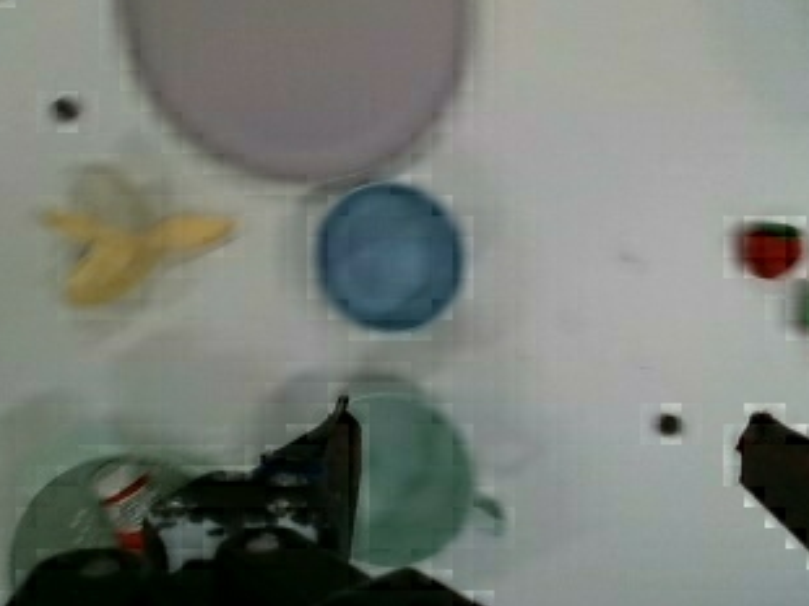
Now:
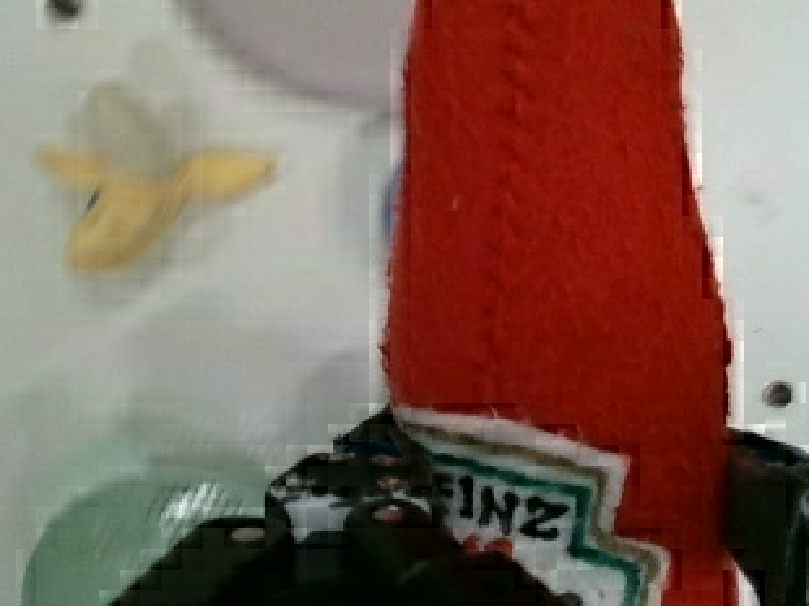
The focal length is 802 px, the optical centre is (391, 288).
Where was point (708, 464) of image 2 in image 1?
moved
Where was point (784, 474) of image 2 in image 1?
on the gripper
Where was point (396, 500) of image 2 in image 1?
on the gripper
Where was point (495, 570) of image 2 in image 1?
on the gripper
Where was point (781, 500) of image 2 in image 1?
on the gripper
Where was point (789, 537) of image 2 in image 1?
on the gripper
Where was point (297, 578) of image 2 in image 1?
on the gripper
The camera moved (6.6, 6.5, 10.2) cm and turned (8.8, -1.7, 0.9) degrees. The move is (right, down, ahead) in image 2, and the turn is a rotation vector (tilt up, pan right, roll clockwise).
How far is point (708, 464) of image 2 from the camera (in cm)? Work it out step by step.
In image 1: it moved, so can't triangulate
Depth by eye ≈ 13.3 cm
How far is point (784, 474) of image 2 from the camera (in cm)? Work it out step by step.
In image 1: it moves with the camera, so can't triangulate
Depth by eye ≈ 12.7 cm
